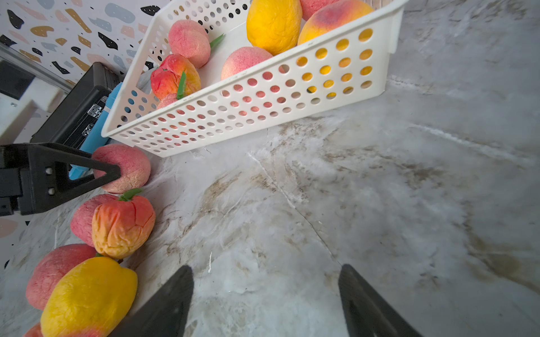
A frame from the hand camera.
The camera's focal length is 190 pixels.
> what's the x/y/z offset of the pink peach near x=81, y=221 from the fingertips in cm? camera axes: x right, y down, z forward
(-22.5, 1.1, 13.5)
